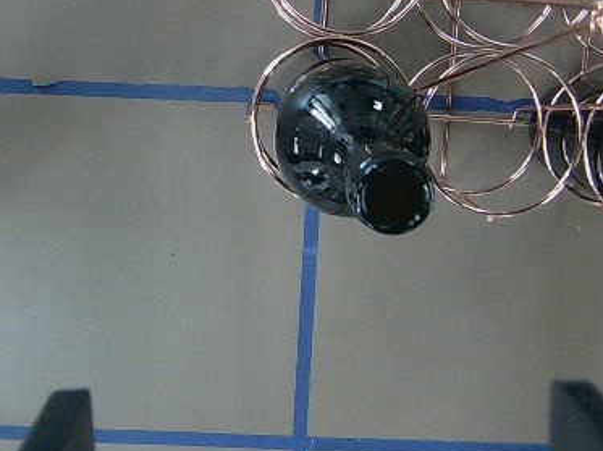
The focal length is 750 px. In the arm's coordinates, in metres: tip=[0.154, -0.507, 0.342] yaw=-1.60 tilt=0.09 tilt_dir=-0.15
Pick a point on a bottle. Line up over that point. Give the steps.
Bottle: pixel (351, 125)
Going straight down, the gripper lands at: (275, 200)
Offset right in the image ≈ 0.029 m
Offset up in the image ≈ 0.053 m
Image right, in the arm's axes = (cos(yaw), sin(yaw)) = (cos(-1.60), sin(-1.60)) = (-0.029, -1.000)
Image up, in the arm's axes = (-sin(yaw), cos(yaw)) = (1.000, -0.029)
Move = offset right × image right + offset up × image up = 0.029 × (-0.029, -1.000) + 0.053 × (1.000, -0.029) = (0.052, -0.031) m
Target = tip + move = (0.154, -0.507) + (0.052, -0.031) = (0.206, -0.538) m
Length of the move = √(0.052² + (-0.031)²) = 0.061 m
Lined up before the move (within 0.02 m)? 0.061 ≥ 0.02, so no
